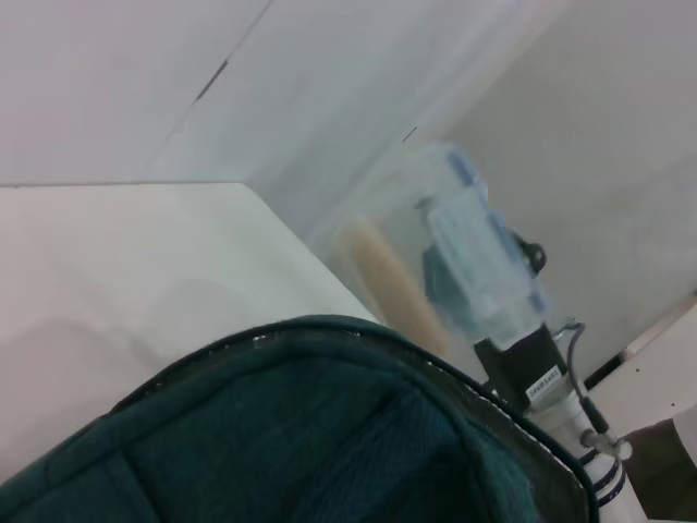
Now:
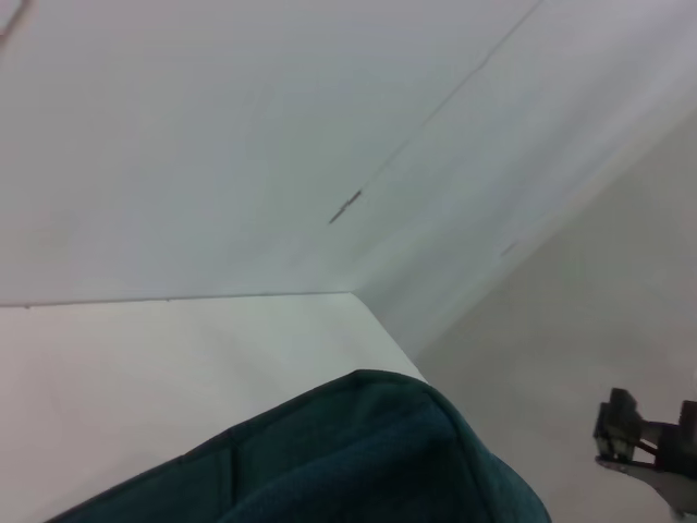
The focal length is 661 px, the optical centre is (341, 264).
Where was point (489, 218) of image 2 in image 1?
[382, 101]
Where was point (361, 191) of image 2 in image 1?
[225, 62]
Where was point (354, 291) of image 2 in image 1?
[244, 181]
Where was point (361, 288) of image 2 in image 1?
[251, 176]
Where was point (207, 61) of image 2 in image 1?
out of view
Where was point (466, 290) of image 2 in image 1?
[372, 182]
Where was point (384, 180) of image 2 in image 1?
[252, 50]
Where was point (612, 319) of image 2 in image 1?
[515, 202]
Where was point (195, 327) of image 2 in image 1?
[52, 215]
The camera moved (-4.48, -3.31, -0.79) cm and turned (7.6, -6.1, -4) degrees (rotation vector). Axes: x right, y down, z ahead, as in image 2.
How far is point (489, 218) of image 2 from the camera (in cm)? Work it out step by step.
Same point in image 1: (382, 101)
Lens distortion: small
Corrected for the turn = (382, 101) rotated by (-7.6, 6.1, 4) degrees = (460, 196)
Shift in x = 460 − 489 = -29 px
Pixels from centre = 460 − 341 = 119 px
Depth = (focal length × move right − pixels from centre × move ahead) / shift = (661 × (-4.48) − 119 × (-0.79)) / (-29) = (-2961.28 − (-94.01)) / (-29) = -2867.27 / (-29) = 98.9 cm
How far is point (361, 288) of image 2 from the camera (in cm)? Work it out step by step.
Same point in image 1: (251, 176)
Lens distortion: small
Corrected for the turn = (251, 176) rotated by (-7.6, 6.1, 4) degrees = (326, 261)
Shift in x = 326 − 361 = -35 px
Pixels from centre = 326 − 341 = -15 px
Depth = (focal length × move right − pixels from centre × move ahead) / shift = (661 × (-4.48) − (-15) × (-0.79)) / (-35) = (-2961.28 − 11.85) / (-35) = -2973.13 / (-35) = 84.9 cm
